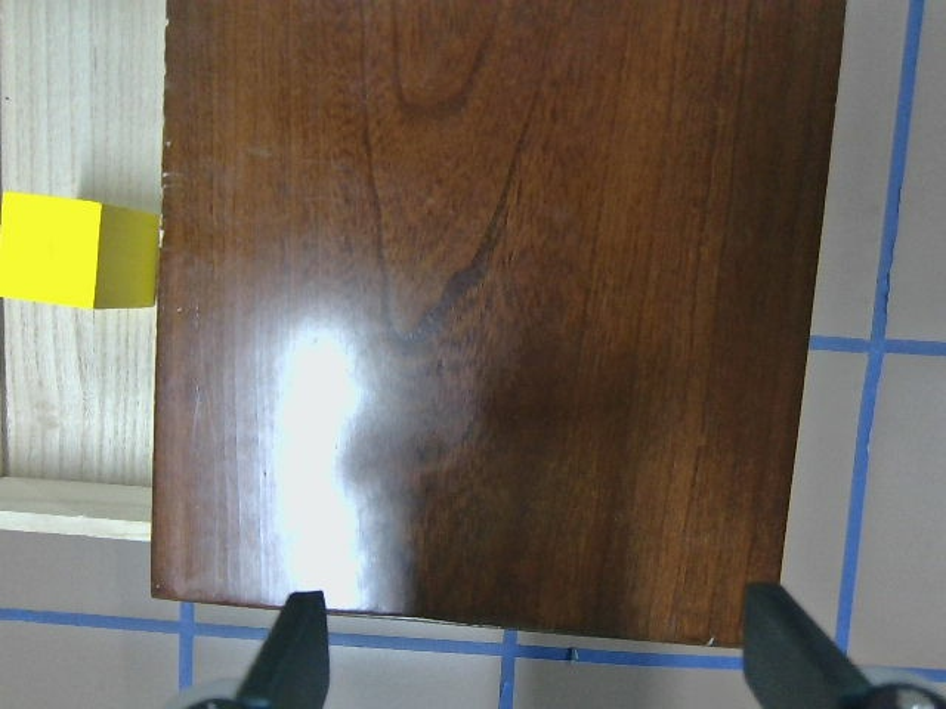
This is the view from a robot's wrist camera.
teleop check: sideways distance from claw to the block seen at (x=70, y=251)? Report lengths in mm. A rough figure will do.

left: 205

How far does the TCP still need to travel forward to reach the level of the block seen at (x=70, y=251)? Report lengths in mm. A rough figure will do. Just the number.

173

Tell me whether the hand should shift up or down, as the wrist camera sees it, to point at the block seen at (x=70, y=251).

up

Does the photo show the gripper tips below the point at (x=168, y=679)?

no

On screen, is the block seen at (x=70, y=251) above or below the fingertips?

above

